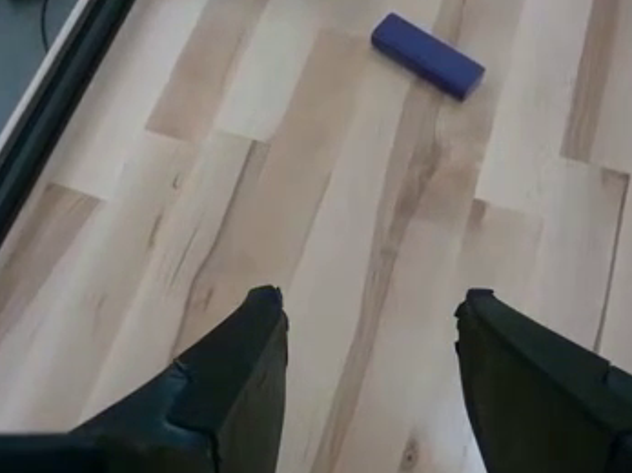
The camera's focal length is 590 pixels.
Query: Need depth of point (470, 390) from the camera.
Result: approximately 9.6 centimeters
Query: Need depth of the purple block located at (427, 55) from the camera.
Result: approximately 38.0 centimeters
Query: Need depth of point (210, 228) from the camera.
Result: approximately 36.8 centimeters
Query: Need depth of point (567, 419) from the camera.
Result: approximately 6.7 centimeters
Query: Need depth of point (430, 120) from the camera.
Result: approximately 38.0 centimeters
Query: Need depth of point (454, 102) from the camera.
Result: approximately 38.4 centimeters
